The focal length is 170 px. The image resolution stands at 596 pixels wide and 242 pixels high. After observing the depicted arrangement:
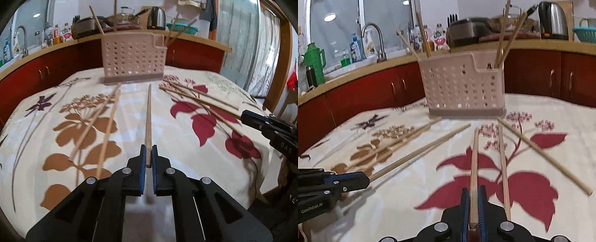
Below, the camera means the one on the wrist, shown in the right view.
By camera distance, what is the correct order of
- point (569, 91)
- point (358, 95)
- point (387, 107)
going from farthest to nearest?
point (387, 107) > point (358, 95) > point (569, 91)

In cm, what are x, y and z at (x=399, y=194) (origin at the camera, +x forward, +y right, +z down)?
(19.9, -6.3, 9.0)

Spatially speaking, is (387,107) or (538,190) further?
(387,107)

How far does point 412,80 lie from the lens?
983 millimetres

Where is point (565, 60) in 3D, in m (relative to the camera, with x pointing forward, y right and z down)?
(0.509, 0.423, -0.248)

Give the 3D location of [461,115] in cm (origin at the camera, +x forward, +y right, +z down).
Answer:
(38.6, 3.1, -1.2)

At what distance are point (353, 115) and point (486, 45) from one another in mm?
766

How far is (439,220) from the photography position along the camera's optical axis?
0.503 feet

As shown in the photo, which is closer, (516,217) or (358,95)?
(516,217)

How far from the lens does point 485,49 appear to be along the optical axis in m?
0.83

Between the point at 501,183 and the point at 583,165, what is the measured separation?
0.12 metres

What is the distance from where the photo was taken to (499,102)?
13.67 inches

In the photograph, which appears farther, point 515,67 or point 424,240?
point 515,67

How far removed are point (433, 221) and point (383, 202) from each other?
7.8 cm

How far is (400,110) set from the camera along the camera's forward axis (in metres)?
0.55

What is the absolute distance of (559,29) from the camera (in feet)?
2.00

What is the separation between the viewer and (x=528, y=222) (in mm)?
127

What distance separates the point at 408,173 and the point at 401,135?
0.15 m

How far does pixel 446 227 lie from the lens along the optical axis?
69 millimetres

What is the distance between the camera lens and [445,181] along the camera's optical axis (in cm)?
20.8

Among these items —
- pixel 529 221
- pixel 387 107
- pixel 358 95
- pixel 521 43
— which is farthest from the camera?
pixel 387 107

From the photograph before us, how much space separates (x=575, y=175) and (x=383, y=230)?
23.6 centimetres

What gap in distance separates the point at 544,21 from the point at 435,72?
2.125 ft
